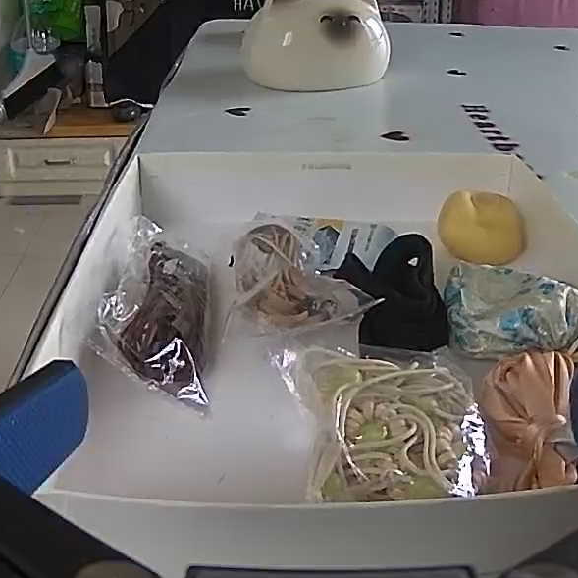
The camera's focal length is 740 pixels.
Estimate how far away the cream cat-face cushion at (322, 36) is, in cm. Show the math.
Real size ≈ 17.2 cm
Endpoints: (243, 39), (386, 35)
Apparent size = √((386 - 243)² + (39 - 35)²) = 143 px
Distance from the camera = focal length × real size / apparent size = 740 × 17.2 / 143 = 89.0 cm
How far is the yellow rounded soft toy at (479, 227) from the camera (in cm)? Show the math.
Real size ≈ 5.7 cm
Endpoints: (437, 226), (524, 230)
Apparent size = √((524 - 437)² + (230 - 226)²) = 87 px
Distance from the camera = focal length × real size / apparent size = 740 × 5.7 / 87 = 48.5 cm
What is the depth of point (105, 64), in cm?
229.1
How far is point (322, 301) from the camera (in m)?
0.378
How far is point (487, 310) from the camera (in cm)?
34.8
